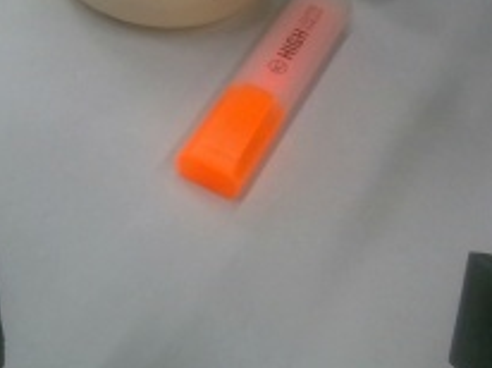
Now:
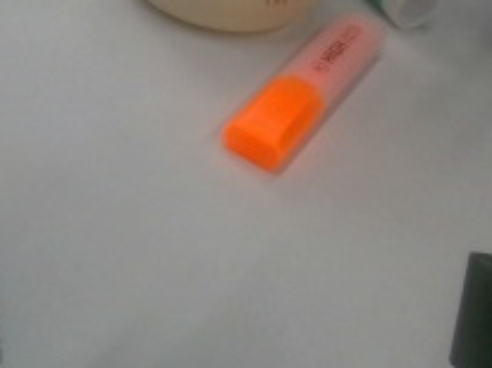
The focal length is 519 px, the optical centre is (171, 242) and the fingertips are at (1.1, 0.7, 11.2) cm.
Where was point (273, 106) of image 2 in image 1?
[227, 126]
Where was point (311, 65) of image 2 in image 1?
[268, 66]
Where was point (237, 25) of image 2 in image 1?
[185, 20]
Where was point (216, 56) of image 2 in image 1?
[165, 60]
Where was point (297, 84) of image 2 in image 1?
[253, 93]
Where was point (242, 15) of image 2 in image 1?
[188, 11]
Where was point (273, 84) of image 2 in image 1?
[227, 97]
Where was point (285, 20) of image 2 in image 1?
[238, 7]
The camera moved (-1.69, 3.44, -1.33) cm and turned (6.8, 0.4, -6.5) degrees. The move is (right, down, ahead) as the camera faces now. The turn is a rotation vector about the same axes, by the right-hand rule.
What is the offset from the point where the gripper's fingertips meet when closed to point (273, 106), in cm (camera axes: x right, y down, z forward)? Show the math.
In image 1: (227, 126)
Lens distortion: small
With the camera's turn undone = (227, 126) rotated by (-6.8, -0.4, 6.5) degrees = (231, 196)
Parallax in y = 196 - 106 = 90 px
Pixels from centre = 196 - 242 = -46 px
Depth = (focal length · move down - pixels from centre · move ahead) / parallax = (519 · 3.44 - (-46) · (-1.33)) / 90 = (1785.36 - 61.18) / 90 = 1724.18 / 90 = 19.2 cm
Right of the camera = (x - centre x) · depth / focal length = (273 - 171) · 19.2 / 519 = 3.8 cm
Down from the camera = (y - centre y) · depth / focal length = (106 - 242) · 19.2 / 519 = -5.0 cm
From the fingertips = (right, down, depth) - fingertips = (3.8, -5.0, 19.2) - (1.1, 0.7, 11.2) = (2.7, -5.7, 8.0) cm
Between the fingers? no
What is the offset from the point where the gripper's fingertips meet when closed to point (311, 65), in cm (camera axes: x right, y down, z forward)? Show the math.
In image 1: (268, 66)
Lens distortion: small
With the camera's turn undone = (268, 66) rotated by (-6.8, -0.4, 6.5) degrees = (277, 144)
Parallax in y = 144 - 65 = 79 px
Pixels from centre = 144 - 242 = -98 px
Depth = (focal length · move down - pixels from centre · move ahead) / parallax = (519 · 3.44 - (-98) · (-1.33)) / 79 = (1785.36 - 130.34) / 79 = 1655.02 / 79 = 20.9 cm
Right of the camera = (x - centre x) · depth / focal length = (311 - 171) · 20.9 / 519 = 5.6 cm
Down from the camera = (y - centre y) · depth / focal length = (65 - 242) · 20.9 / 519 = -7.1 cm
From the fingertips = (right, down, depth) - fingertips = (5.6, -7.1, 20.9) - (1.1, 0.7, 11.2) = (4.5, -7.8, 9.7) cm
Between the fingers? no
